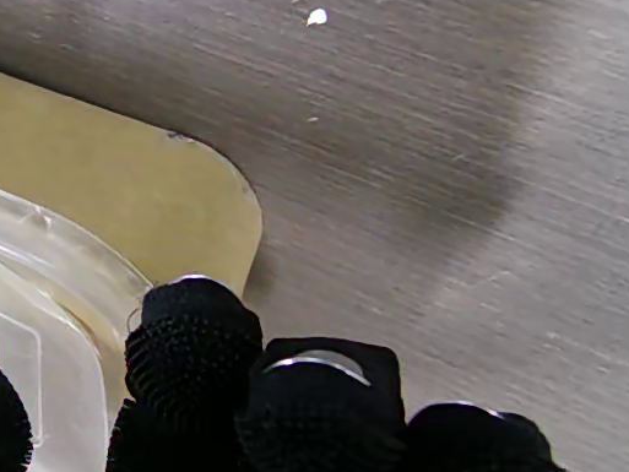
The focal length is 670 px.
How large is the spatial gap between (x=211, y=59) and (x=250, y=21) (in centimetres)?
1.4

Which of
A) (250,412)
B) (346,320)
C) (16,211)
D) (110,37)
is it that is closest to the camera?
(250,412)

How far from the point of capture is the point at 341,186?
6.67 inches

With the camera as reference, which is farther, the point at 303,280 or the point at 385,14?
the point at 303,280

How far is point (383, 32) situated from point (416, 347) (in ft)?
0.292

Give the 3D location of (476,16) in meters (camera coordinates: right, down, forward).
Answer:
(0.028, -0.040, 0.137)

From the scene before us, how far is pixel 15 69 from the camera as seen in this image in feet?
0.584

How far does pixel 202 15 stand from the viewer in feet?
0.498

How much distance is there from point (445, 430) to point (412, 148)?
2.87 inches

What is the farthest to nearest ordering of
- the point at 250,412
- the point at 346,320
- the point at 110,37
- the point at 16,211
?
1. the point at 346,320
2. the point at 110,37
3. the point at 16,211
4. the point at 250,412

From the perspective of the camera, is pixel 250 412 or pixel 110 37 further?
pixel 110 37

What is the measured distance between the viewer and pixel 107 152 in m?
0.154

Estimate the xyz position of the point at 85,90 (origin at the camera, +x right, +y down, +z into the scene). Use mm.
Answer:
(-61, -40, 175)

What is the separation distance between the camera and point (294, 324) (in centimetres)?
20.6

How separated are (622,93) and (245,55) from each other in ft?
0.236

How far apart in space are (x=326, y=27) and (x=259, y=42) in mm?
15

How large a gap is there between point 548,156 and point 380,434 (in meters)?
0.079

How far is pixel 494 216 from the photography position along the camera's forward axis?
16.2 centimetres

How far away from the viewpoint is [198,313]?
0.342 ft

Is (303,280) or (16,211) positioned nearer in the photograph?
(16,211)

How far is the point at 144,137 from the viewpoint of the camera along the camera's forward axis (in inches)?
6.56

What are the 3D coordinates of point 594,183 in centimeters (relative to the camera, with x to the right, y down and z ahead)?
(5.2, -1.0, 15.1)

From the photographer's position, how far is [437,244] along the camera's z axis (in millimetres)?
172
